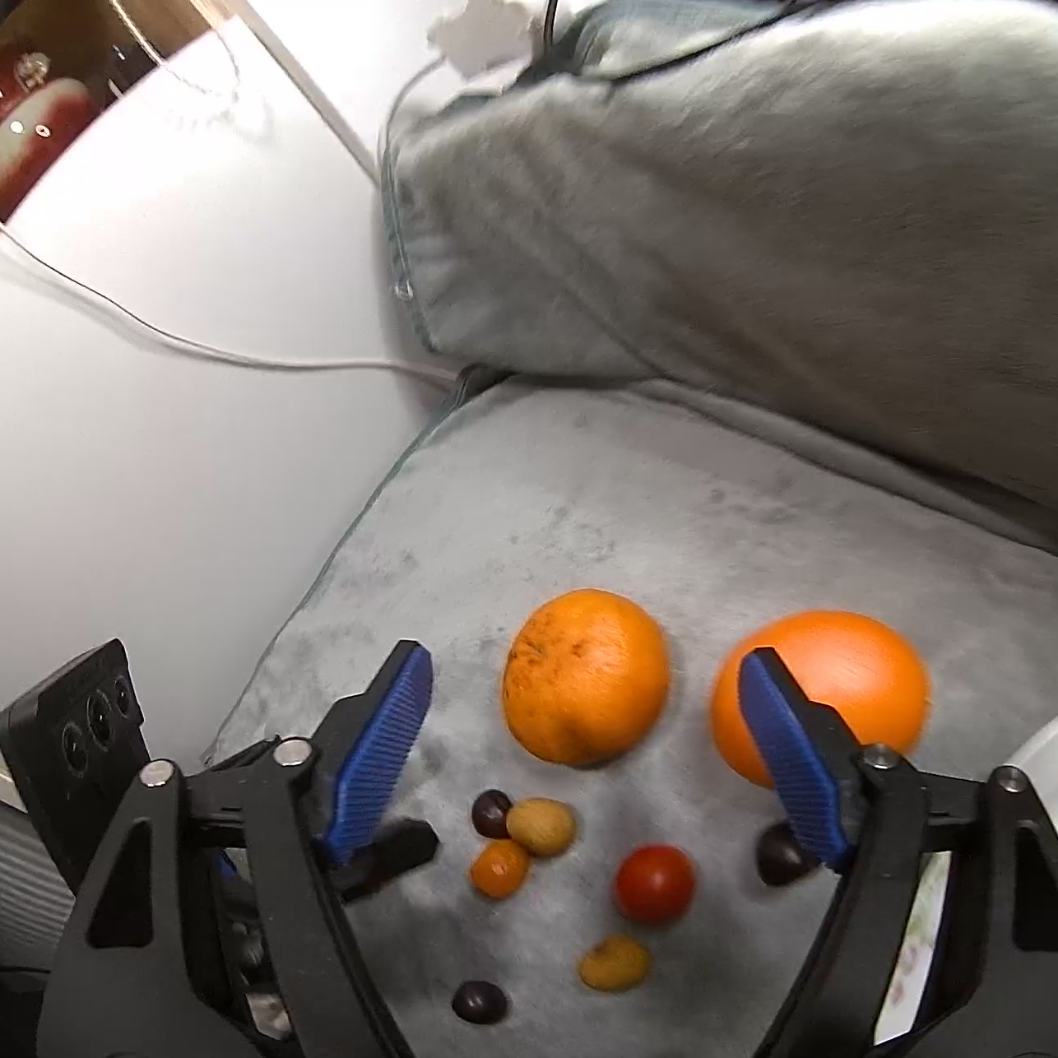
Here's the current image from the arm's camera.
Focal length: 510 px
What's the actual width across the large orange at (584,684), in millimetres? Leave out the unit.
64
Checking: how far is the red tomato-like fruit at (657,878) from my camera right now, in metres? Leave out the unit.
0.144
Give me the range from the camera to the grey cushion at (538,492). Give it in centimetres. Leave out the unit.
30.7
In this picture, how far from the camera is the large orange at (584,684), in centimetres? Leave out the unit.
17.3
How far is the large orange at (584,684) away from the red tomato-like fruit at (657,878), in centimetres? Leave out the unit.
7.8
